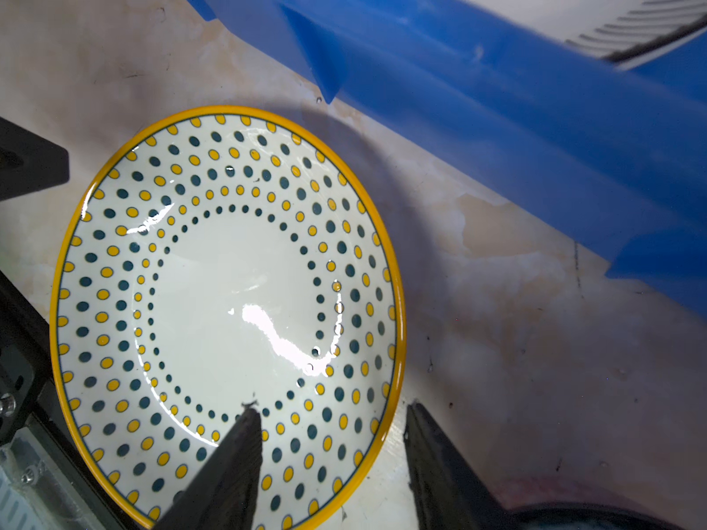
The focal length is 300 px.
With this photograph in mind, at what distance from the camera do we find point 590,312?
146 mm

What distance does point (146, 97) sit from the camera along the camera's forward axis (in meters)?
0.197

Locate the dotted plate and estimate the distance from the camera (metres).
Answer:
[223, 294], 0.181 metres

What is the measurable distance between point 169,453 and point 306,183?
0.545 feet

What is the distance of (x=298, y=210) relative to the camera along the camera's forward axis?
0.166 meters

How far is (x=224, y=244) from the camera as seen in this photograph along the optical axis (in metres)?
0.180

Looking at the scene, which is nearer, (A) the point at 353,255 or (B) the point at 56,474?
(A) the point at 353,255

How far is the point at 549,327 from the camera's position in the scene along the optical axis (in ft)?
0.490

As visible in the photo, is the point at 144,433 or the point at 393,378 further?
the point at 144,433

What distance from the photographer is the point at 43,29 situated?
219 millimetres

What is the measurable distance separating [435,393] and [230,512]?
0.113 m

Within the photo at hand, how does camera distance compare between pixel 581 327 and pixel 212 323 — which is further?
pixel 212 323

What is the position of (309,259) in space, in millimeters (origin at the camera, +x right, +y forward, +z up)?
(-26, 168, 3)

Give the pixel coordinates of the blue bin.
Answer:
(564, 160)

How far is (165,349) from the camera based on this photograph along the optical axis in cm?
18.2

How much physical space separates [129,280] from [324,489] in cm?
16.2

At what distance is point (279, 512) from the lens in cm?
14.2

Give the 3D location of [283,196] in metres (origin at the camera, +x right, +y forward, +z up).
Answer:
(-0.041, 0.167, 0.037)

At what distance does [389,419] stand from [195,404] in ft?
0.403
